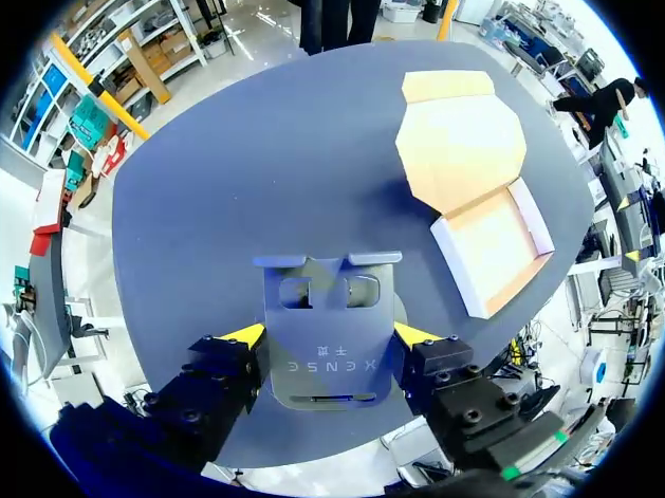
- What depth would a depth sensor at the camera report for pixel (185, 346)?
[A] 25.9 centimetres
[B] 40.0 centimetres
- A
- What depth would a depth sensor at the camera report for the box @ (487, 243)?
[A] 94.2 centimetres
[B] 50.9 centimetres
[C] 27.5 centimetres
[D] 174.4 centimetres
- C
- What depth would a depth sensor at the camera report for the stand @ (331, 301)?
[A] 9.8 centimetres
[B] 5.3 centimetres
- A
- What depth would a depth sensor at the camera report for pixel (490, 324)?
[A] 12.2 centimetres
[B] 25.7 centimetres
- B
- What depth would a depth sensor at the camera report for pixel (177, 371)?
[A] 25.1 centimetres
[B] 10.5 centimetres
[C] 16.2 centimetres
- A
